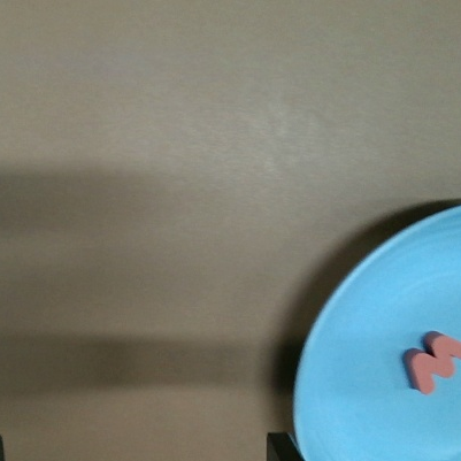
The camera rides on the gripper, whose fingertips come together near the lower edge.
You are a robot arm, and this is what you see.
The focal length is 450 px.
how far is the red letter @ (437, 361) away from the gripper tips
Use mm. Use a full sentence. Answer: The separation between the fingertips and the red letter @ (437, 361) measures 175 millimetres.
